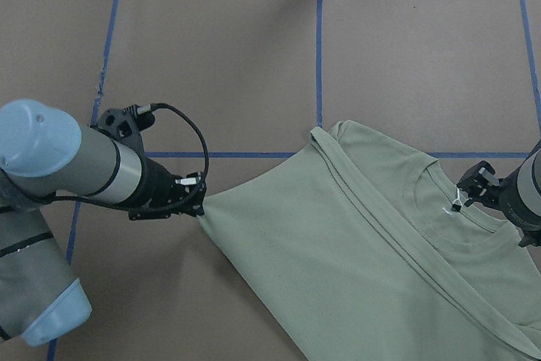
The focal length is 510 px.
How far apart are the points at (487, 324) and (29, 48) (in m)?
0.962
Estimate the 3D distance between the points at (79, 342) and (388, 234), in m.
0.509
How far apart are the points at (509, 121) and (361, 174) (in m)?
0.294
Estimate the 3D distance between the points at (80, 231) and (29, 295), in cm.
32.4
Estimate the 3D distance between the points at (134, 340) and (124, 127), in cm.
33.0
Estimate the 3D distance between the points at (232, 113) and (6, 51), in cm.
45.5
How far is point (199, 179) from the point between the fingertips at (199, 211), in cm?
10.7
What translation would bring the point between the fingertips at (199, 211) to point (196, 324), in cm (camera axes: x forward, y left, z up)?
-1.2, 0.2, -17.4
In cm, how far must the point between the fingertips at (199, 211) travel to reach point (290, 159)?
18.0
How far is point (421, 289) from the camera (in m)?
0.814
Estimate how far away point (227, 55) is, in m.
0.976
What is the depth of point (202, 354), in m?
0.781
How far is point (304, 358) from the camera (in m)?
0.776
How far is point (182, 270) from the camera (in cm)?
82.4
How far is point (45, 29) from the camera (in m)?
0.986
